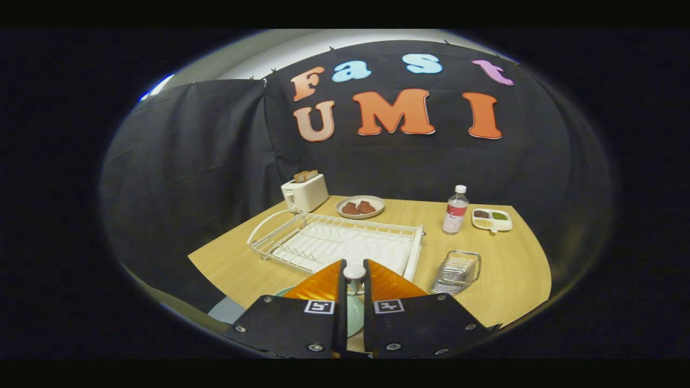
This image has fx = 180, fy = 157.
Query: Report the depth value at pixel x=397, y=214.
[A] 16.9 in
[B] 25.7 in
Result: B
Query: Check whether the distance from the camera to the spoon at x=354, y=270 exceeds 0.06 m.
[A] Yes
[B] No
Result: A
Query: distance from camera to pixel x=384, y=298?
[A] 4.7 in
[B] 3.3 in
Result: B
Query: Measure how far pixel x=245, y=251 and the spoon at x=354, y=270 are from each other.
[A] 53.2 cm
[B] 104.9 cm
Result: A
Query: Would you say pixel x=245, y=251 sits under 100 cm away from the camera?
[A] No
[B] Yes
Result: B
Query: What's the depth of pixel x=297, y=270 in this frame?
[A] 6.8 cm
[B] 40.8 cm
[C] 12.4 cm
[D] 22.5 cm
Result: B
